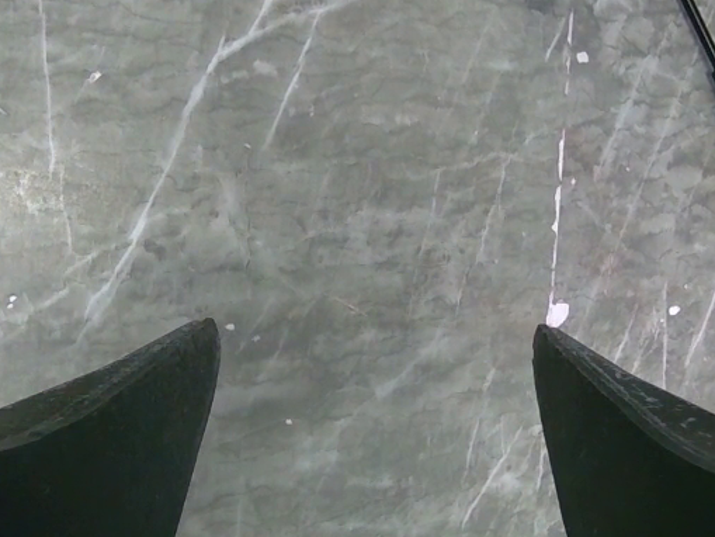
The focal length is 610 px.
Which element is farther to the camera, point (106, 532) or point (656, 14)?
point (656, 14)

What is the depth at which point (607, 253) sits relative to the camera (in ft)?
0.979

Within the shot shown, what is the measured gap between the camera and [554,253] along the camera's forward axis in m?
0.286

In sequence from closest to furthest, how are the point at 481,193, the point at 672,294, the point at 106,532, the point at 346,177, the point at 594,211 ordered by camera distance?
1. the point at 106,532
2. the point at 346,177
3. the point at 481,193
4. the point at 594,211
5. the point at 672,294

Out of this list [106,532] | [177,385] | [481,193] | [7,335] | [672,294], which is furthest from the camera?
[672,294]

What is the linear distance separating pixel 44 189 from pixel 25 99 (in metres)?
0.030

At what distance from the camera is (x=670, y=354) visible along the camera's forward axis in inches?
12.46

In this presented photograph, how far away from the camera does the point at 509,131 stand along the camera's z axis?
275mm

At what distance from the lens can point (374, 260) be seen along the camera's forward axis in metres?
0.252

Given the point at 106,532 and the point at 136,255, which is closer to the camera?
the point at 106,532

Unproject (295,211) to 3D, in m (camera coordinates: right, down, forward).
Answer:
(-0.024, -0.022, 0.240)

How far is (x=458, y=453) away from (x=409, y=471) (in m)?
0.025

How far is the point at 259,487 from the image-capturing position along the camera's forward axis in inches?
9.39

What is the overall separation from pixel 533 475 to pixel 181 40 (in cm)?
24.3

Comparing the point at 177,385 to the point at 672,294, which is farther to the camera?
the point at 672,294

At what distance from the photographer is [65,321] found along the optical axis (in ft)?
0.697

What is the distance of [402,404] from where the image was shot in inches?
10.21

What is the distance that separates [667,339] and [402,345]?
0.522ft

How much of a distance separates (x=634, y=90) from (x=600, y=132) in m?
0.033

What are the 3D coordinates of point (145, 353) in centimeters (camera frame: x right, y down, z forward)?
(-4.1, 1.6, 12.0)

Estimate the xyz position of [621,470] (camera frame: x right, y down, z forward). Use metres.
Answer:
(0.041, 0.031, 0.090)

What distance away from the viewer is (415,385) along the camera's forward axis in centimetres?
26.1

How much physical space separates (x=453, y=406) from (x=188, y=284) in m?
0.125
